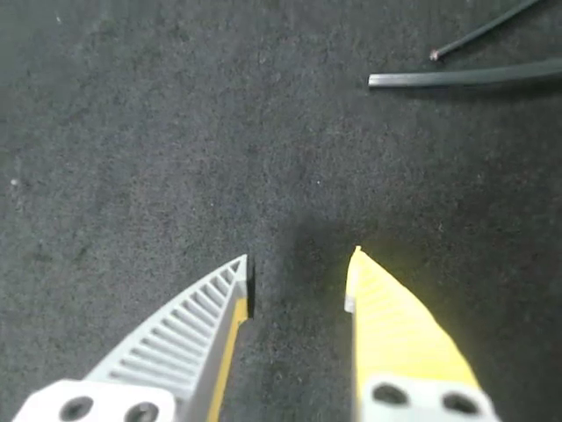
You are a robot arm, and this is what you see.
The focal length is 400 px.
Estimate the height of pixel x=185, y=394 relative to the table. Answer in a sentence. Its height is 2.8 inches.
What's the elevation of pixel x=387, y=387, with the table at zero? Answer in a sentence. Its height is 2.8 inches.
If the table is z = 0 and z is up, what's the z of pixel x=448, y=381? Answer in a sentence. Its height is 2.7 inches.
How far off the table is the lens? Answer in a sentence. It's 5.8 inches up.
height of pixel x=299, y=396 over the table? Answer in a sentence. Its height is 0.0 inches.
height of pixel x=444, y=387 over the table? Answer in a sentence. It's 2.8 inches up.
